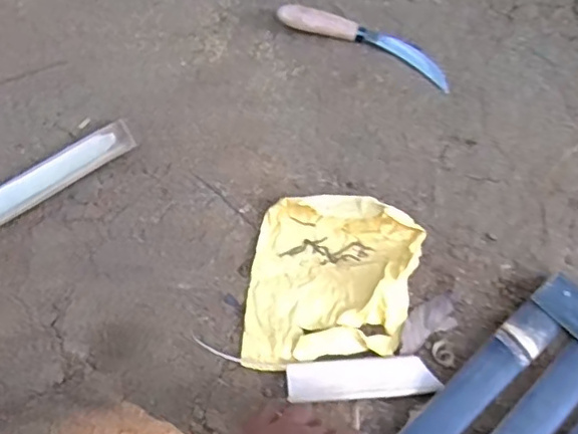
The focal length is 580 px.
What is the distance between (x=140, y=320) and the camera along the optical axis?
53.7 cm

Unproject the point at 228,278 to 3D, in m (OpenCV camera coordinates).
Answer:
(-0.058, 0.059, 0.551)

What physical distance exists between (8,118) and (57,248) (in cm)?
16.5

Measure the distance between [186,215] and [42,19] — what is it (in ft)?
1.02

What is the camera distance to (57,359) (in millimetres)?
524

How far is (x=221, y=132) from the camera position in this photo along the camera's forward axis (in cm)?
61.8

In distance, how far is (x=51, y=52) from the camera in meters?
0.66

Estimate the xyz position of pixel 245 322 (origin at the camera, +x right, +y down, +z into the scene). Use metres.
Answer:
(-0.040, 0.097, 0.532)

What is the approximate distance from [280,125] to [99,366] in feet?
0.97

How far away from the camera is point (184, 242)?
565 millimetres

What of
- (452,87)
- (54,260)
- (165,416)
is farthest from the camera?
(452,87)

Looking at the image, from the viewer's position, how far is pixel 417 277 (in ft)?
1.84

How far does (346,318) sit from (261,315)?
0.258 feet

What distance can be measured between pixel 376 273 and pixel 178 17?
15.04 inches

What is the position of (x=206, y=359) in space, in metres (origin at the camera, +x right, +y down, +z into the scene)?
(-0.075, 0.129, 0.524)

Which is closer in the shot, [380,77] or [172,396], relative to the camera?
[172,396]

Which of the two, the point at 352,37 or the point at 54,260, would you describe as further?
the point at 352,37

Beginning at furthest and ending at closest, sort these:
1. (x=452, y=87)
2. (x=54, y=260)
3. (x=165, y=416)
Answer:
(x=452, y=87)
(x=54, y=260)
(x=165, y=416)

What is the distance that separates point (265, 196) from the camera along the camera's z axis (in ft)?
1.93

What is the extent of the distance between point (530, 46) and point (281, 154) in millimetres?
310

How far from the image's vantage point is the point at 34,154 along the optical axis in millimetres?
603

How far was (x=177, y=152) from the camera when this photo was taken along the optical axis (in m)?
0.61

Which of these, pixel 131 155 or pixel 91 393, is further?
pixel 131 155
